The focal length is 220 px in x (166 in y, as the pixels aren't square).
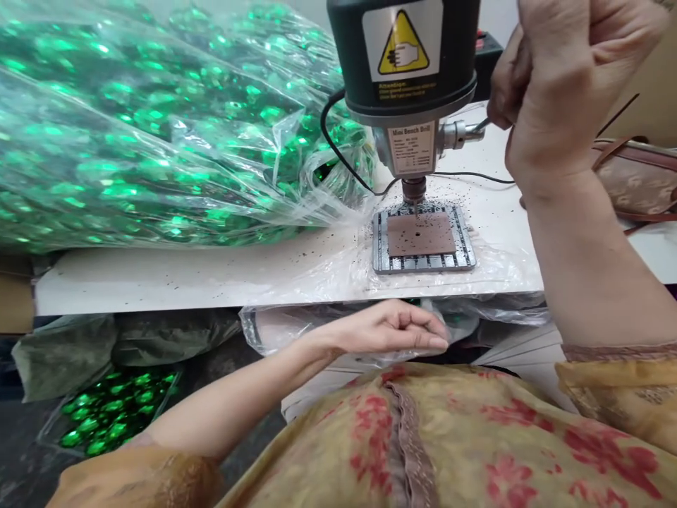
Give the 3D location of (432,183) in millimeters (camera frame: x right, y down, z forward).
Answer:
(214, -211, 468)

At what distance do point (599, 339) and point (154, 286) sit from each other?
739mm

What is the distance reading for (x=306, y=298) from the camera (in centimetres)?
39.7

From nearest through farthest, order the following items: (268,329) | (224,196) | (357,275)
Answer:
(224,196)
(357,275)
(268,329)

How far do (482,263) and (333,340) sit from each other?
0.924 feet

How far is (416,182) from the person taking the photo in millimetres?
241

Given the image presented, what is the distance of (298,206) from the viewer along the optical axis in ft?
1.192

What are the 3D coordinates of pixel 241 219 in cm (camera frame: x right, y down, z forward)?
(-13.1, -6.5, 34.1)

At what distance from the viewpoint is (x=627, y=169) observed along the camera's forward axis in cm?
26.4

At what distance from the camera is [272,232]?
41.7 centimetres

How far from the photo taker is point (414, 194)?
25.8 cm

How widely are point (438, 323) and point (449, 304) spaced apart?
0.697 feet

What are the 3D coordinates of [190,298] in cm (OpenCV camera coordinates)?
(-28.8, 11.7, 50.5)

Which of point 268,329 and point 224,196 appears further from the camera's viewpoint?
point 268,329

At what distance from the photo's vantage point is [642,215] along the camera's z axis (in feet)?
0.868

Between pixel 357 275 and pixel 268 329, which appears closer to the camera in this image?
pixel 357 275

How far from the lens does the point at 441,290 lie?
332 millimetres

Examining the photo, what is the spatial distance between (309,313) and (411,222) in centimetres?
32.8

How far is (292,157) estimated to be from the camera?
332 mm

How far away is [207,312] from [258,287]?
0.732m

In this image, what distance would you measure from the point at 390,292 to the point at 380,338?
0.551 ft

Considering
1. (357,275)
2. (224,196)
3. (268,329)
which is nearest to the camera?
(224,196)
